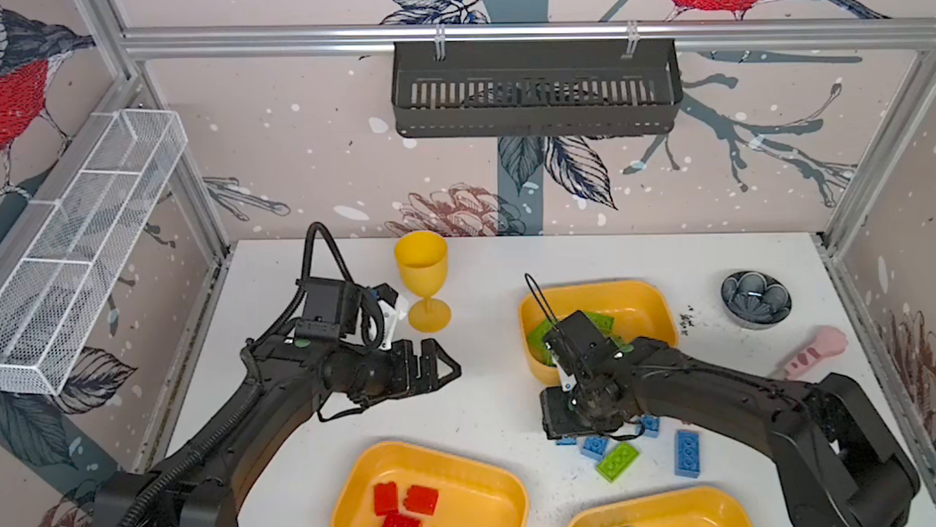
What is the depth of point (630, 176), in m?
1.204
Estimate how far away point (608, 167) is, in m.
1.187
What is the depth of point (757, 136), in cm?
113.6
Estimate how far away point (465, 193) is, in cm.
122.5
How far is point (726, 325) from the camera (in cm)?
110.7
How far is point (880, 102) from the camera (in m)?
1.075
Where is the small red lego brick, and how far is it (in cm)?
(385, 496), 91.0 cm
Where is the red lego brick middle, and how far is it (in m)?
(420, 499), 0.902 m
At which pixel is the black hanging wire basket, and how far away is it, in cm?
(438, 92), 97.2 cm
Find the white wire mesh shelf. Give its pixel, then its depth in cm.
(140, 150), 94.9 cm
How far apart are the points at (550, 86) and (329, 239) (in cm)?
50.7
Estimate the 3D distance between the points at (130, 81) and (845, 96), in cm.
113.3
